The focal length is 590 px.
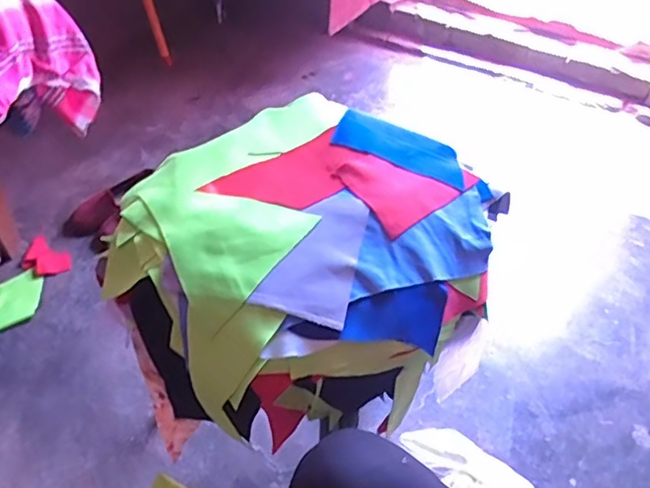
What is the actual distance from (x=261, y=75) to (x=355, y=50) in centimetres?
40.8

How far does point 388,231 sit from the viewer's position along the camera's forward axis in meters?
0.553

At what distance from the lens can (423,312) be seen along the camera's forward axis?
551mm

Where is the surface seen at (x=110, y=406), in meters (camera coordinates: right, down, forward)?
(-0.337, 0.254, 0.919)

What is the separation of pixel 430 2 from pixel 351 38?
31.6 cm

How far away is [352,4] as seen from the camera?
176.3 centimetres

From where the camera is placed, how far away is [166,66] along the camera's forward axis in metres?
1.613

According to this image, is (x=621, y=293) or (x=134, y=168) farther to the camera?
(x=134, y=168)

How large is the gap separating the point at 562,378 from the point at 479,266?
0.557 meters

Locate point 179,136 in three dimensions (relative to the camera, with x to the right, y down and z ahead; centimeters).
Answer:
(-35.7, -26.4, 143.9)

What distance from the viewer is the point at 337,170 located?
23.28 inches

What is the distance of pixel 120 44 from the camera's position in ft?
5.070

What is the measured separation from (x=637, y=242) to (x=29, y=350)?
126.9 cm

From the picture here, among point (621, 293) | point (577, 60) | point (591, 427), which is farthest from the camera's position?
point (577, 60)

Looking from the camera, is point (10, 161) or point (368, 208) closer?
point (368, 208)

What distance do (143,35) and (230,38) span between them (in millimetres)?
409

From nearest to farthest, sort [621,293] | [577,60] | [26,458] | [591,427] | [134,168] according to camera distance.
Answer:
[26,458]
[591,427]
[621,293]
[134,168]
[577,60]

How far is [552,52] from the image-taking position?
1.818m

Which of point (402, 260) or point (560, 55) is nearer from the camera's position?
point (402, 260)

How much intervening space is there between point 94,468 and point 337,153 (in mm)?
599

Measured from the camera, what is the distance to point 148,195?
56.8 centimetres

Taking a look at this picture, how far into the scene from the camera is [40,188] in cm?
125.5

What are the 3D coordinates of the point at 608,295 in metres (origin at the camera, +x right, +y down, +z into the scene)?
(0.566, 0.103, 1.170)
